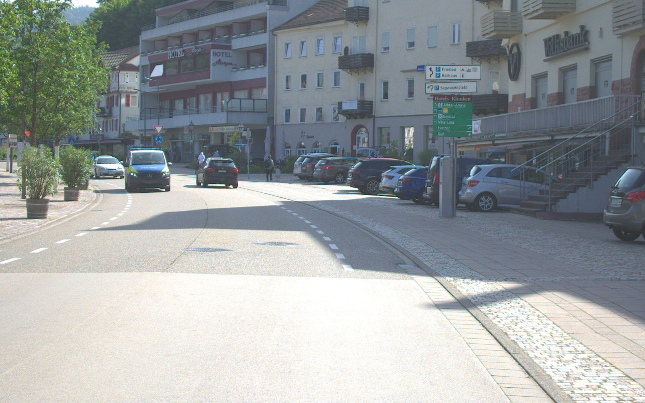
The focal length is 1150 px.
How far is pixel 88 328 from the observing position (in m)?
10.5

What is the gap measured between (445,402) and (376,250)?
42.5 feet

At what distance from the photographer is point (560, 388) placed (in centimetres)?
844

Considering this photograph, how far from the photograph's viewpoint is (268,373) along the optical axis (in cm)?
864

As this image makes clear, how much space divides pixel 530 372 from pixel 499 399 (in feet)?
4.02

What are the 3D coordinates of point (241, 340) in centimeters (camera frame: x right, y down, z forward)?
(-70, 125, 1017)

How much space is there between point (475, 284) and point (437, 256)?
4.47 meters

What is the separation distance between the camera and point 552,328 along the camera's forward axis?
1151cm

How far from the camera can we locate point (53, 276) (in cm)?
1532

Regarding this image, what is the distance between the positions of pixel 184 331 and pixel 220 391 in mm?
2683

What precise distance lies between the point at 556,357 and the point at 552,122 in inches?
1344

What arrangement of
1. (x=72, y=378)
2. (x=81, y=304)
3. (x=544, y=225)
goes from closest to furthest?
(x=72, y=378)
(x=81, y=304)
(x=544, y=225)

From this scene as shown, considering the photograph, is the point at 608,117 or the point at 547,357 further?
the point at 608,117

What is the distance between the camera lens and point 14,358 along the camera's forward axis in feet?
29.6

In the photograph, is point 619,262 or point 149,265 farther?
point 619,262

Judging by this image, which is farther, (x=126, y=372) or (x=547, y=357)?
(x=547, y=357)

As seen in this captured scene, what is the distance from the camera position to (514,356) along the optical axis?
32.3 feet

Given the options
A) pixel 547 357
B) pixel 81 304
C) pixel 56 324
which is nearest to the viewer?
pixel 547 357

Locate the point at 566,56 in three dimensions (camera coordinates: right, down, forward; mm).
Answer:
(10419, -5916, 48625)

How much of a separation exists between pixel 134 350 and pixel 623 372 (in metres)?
3.93

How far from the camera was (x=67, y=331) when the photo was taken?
10.3 m

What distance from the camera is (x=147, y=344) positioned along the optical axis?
9.78 meters

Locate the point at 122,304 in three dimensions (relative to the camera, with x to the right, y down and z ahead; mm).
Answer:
(-2108, 1130, 12252)
